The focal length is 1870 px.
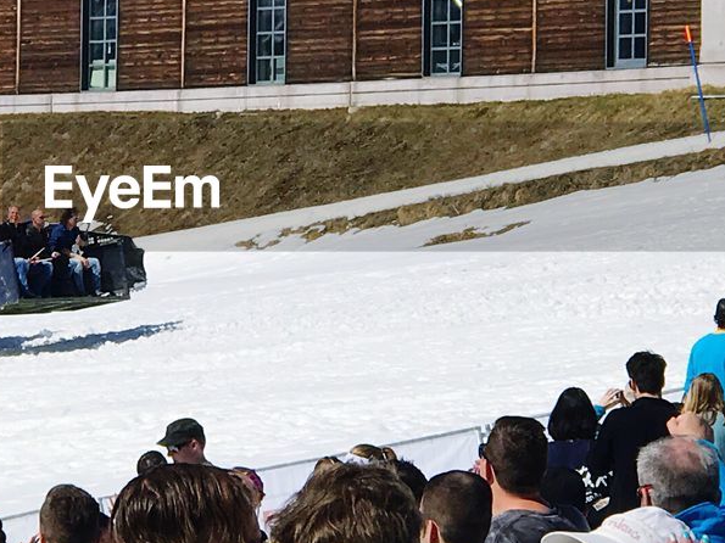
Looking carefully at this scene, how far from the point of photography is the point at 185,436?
8.17 meters

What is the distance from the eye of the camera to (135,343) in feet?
75.3

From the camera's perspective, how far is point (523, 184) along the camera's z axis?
32.9m

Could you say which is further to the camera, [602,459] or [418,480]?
[602,459]

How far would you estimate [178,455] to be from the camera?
26.6ft

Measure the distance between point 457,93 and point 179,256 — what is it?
1058 centimetres

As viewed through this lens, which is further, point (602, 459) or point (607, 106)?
point (607, 106)

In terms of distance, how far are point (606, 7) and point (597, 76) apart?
1487 millimetres

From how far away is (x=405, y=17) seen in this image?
42256 mm

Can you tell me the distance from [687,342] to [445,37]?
911 inches

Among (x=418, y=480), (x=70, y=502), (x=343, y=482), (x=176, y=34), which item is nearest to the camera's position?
(x=343, y=482)

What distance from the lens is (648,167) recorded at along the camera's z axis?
32.4 m

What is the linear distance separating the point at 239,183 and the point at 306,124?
229 centimetres

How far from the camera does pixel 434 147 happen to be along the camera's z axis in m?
39.0

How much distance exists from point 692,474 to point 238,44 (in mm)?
38888

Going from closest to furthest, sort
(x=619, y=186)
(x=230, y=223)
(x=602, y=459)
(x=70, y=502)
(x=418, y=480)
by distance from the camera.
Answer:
(x=70, y=502) < (x=418, y=480) < (x=602, y=459) < (x=619, y=186) < (x=230, y=223)

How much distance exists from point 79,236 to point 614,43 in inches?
745

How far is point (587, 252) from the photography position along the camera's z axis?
2595cm

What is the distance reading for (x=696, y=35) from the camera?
39435 mm

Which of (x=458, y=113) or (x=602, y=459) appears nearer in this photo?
(x=602, y=459)

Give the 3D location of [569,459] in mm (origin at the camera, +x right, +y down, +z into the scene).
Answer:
(1013, 922, 9352)

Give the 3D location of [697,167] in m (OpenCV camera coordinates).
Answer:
(5.61, -1.76, 31.87)

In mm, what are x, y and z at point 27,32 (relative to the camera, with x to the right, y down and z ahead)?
(-8287, -5923, 45825)
